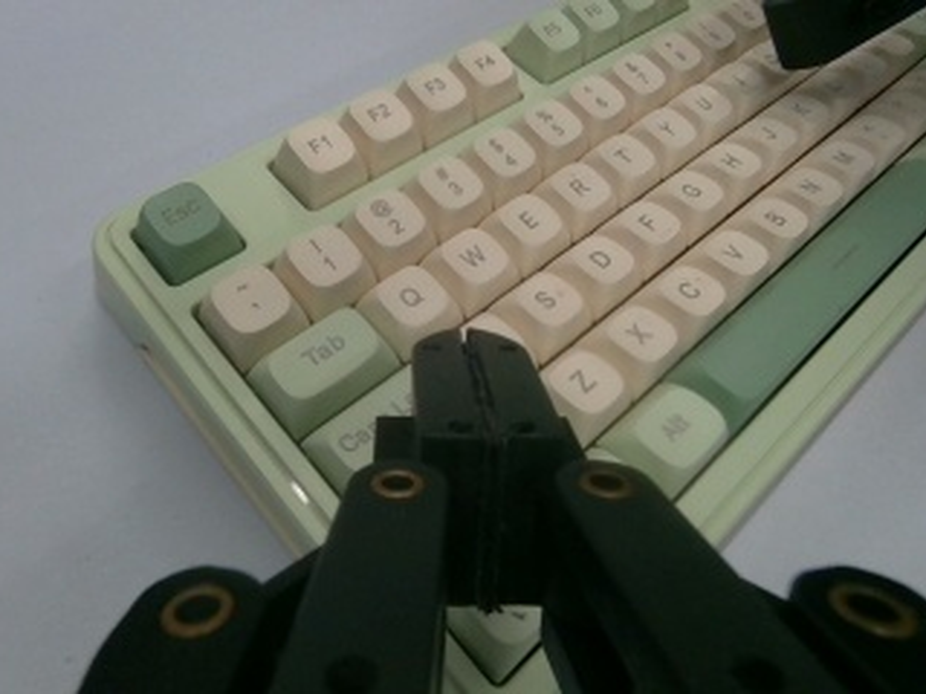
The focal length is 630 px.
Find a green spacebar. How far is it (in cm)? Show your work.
Location: (736, 368)
Edge pixels: (794, 262), (845, 313)
Span in pixels = sqrt((845 - 794)**2 + (313 - 262)**2) = 72 px
Physical span ~ 1.6 cm
Depth = focal length * physical span / span in pixels = 630 * 1.6 / 72 = 14.0 cm
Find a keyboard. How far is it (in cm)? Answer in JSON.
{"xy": [687, 212], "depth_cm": 15.9}
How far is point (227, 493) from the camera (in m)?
0.143
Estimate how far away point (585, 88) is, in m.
0.176
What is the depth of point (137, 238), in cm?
14.6
